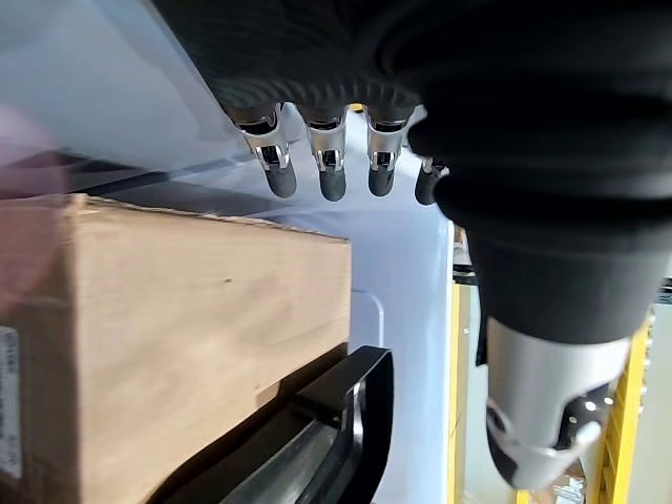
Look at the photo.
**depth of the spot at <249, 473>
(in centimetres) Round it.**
17 centimetres

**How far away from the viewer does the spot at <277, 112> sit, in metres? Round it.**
0.12 metres

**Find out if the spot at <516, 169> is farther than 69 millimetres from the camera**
no

